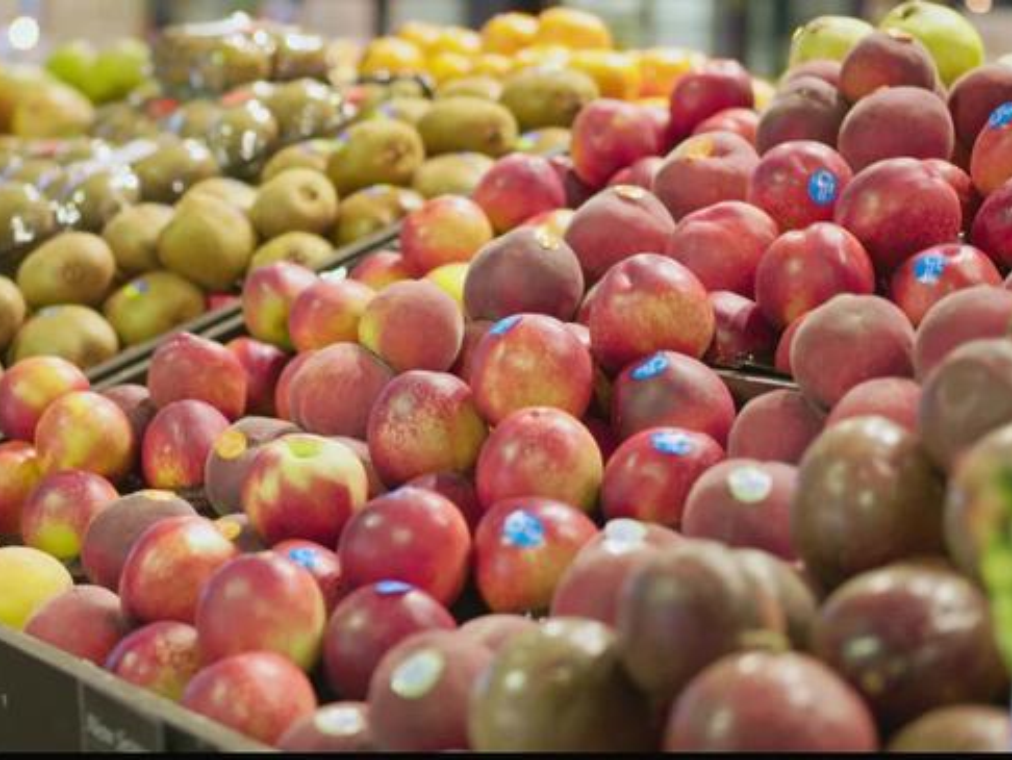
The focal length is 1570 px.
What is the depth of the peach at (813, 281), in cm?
183.0
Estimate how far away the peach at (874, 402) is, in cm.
142.3
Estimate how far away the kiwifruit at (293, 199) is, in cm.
282.8
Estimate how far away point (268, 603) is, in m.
1.475
